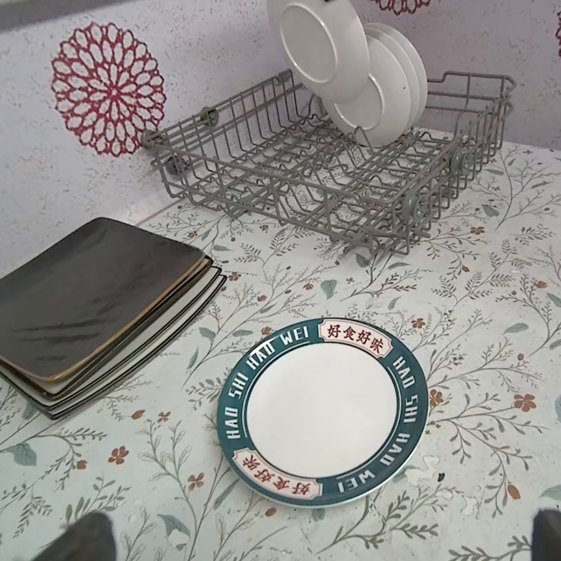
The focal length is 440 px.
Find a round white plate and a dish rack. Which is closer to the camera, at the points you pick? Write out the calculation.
Round white plate: pixel (320, 29), depth ≈ 55.0 cm
Dish rack: pixel (276, 121), depth ≈ 90.0 cm
Compare the depths: 55.0 < 90.0
Closer: round white plate
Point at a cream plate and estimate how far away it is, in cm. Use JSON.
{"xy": [372, 118], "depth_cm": 63.0}
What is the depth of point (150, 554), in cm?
31.7
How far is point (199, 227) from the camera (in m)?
0.655
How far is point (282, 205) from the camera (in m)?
0.663
